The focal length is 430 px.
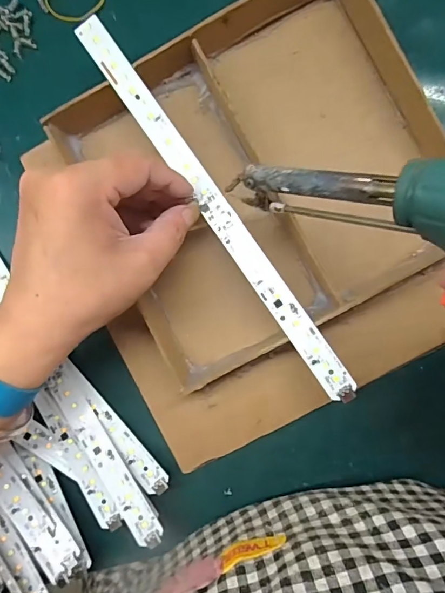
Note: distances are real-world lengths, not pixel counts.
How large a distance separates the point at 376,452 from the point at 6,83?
37.9 centimetres

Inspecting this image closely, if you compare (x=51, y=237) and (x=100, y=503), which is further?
(x=100, y=503)

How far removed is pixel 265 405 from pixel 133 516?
0.112 m

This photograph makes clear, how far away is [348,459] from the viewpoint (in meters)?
0.294

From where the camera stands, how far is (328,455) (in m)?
0.295

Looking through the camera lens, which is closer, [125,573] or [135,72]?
[135,72]

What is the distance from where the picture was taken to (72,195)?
0.656 ft

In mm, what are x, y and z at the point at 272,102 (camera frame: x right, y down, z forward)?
(36, -137, 303)

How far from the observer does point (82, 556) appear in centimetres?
28.7

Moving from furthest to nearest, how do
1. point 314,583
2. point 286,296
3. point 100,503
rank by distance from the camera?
point 100,503, point 286,296, point 314,583

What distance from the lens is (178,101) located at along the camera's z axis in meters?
0.304

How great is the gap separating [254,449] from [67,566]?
0.142 m

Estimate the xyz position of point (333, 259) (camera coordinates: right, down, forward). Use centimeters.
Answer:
(7.5, -2.5, 28.9)

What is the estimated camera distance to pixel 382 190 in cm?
17.9

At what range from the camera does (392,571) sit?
0.597 ft

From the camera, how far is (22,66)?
32.2 centimetres

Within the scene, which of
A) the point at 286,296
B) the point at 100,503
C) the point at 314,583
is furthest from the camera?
the point at 100,503

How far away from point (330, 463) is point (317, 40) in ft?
0.967

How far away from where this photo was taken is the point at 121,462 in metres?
0.287

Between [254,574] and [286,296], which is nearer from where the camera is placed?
[254,574]

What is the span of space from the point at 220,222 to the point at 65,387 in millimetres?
155

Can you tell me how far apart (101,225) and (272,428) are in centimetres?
18.1

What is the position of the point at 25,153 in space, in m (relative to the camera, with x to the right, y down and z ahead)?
(-0.146, -0.106, 0.317)
